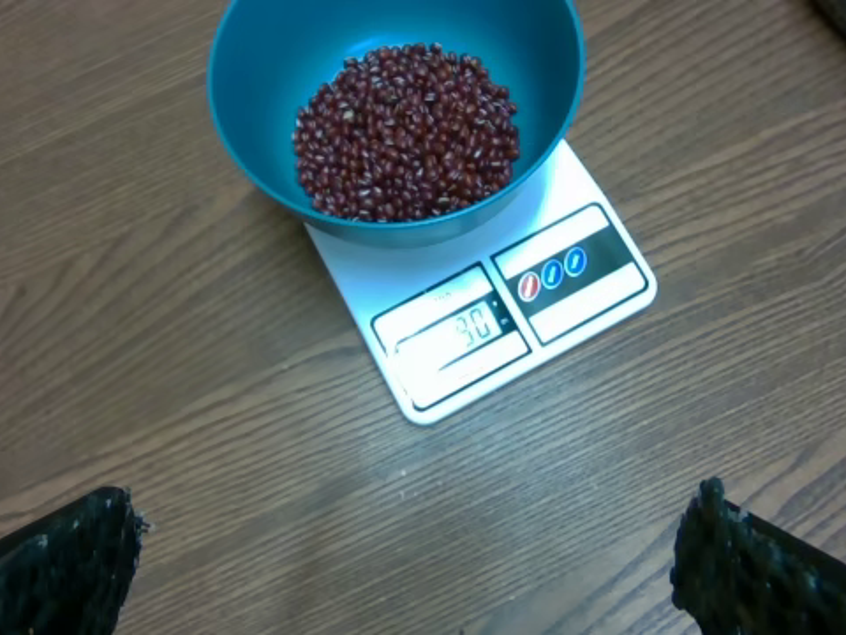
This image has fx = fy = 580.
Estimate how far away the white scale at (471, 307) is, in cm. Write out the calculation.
Actual size ≈ 15.1 cm
Edges: (361, 331), (606, 199)
Size in pixels = √((606 − 361)² + (331 − 199)²) = 278 px
Distance = focal length × actual size ÷ size in pixels = 580 × 15.1 ÷ 278 = 31.5 cm
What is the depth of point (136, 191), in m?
0.361
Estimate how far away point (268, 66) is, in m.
0.291
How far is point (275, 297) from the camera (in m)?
0.333
